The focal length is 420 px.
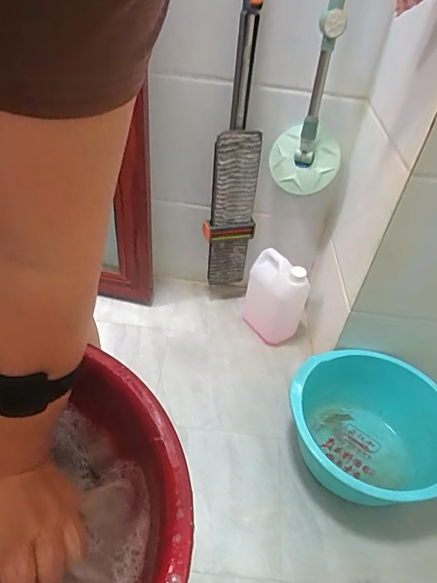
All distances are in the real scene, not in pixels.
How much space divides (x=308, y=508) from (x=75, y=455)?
60.9 cm

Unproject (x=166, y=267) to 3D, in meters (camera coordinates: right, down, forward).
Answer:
(-0.158, -0.066, 1.294)

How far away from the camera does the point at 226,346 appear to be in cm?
114.1

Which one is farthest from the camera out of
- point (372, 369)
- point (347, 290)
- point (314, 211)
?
point (314, 211)

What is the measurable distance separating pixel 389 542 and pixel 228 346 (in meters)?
0.584

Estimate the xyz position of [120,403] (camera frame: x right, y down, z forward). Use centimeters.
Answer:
(-8.7, 10.0, 36.5)

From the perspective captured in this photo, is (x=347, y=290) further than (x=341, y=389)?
No

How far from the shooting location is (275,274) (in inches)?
41.20

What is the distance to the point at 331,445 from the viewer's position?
92.8 centimetres

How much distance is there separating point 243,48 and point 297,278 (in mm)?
474

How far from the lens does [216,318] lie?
121.3 centimetres

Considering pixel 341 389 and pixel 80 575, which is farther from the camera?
pixel 341 389

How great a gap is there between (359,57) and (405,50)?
0.434 feet

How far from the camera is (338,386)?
1044mm

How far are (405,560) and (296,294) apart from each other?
603mm

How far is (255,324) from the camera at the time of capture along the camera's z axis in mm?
1128

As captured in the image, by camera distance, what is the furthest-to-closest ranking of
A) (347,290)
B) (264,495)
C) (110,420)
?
(347,290) > (264,495) > (110,420)

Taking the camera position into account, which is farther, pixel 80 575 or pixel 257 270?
pixel 257 270

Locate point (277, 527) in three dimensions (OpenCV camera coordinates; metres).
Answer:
(0.116, 0.466, 0.784)

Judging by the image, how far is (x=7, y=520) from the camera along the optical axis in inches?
12.27

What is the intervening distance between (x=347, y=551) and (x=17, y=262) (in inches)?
32.07

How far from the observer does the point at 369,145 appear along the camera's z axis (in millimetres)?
890

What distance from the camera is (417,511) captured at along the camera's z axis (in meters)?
0.835
